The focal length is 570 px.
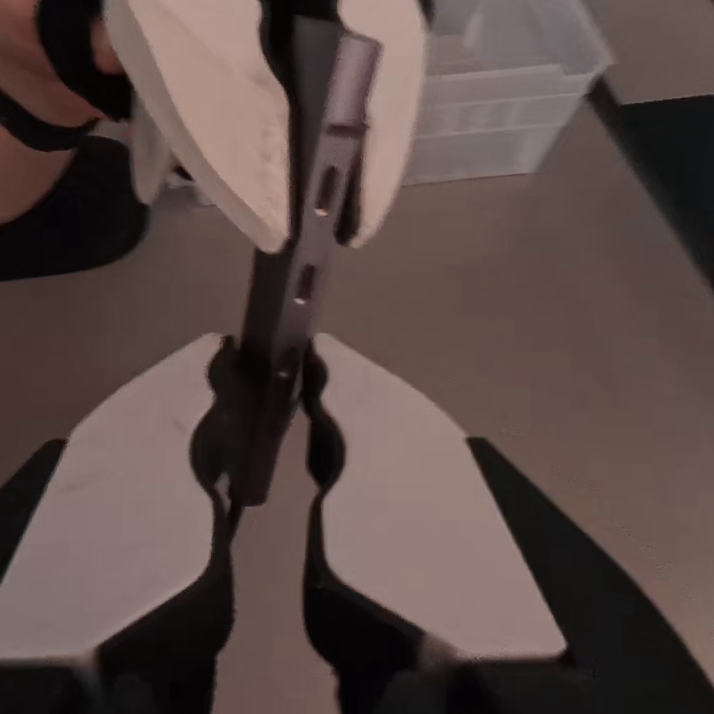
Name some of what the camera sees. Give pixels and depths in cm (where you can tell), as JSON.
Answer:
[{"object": "clear bin", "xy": [502, 61]}, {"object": "hub", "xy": [302, 282], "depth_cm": 11.3}]

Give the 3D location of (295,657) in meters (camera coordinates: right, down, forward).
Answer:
(-0.035, 0.157, 0.291)

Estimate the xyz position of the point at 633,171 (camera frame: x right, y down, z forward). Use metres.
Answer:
(0.213, -0.145, 0.501)

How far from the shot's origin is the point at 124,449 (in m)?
0.09

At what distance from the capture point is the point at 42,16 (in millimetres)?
140

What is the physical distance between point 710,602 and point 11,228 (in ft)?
1.61

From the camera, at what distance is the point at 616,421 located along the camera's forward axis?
1.261 ft

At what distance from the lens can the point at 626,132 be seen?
0.53 m

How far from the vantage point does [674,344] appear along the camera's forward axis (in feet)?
1.38

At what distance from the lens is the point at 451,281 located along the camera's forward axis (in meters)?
0.43

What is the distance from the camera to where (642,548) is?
13.59 inches

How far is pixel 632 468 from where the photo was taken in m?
0.37
